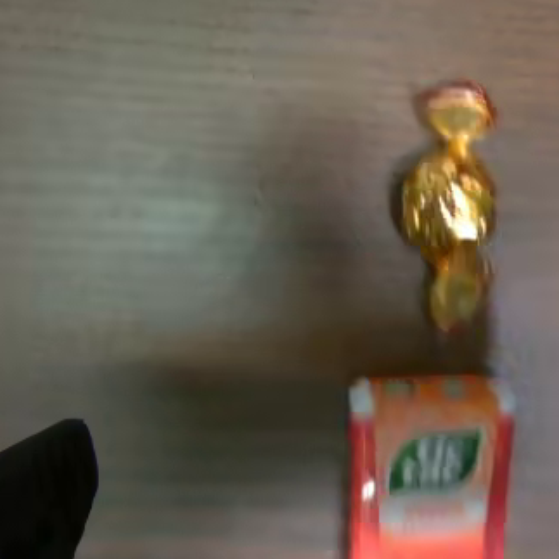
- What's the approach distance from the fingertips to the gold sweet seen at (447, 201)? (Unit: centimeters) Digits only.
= 5.0
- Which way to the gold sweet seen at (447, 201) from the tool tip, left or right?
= right
